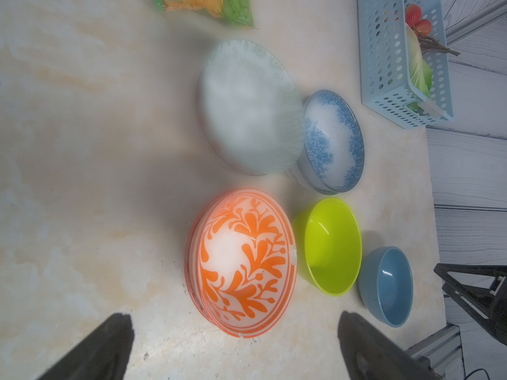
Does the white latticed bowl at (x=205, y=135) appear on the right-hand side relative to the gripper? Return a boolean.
false

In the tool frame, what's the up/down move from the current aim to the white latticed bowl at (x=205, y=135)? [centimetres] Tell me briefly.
Target offset 4.1 cm up.

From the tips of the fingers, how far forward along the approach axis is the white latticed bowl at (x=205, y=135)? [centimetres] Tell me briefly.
Something like 13.0 cm.

